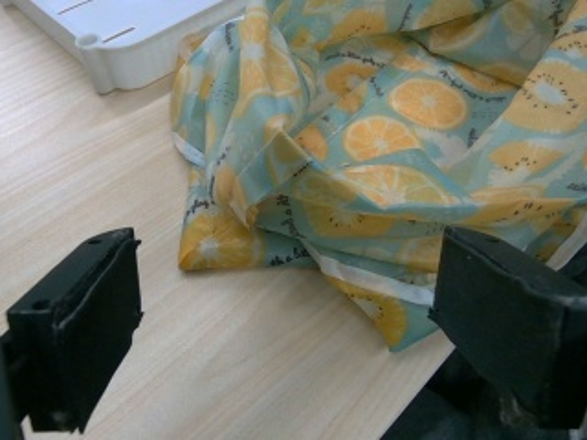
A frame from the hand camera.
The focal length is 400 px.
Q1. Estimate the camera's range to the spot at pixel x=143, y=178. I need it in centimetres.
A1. 22.8 centimetres

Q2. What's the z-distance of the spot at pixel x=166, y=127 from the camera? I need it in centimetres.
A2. 25.4 centimetres

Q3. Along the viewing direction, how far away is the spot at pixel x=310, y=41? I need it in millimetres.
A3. 266 millimetres

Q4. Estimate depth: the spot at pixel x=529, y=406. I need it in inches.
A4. 2.8 inches

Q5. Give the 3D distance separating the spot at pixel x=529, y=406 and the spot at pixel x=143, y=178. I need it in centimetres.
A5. 21.0 centimetres

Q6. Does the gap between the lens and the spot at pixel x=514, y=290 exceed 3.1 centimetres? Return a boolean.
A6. true

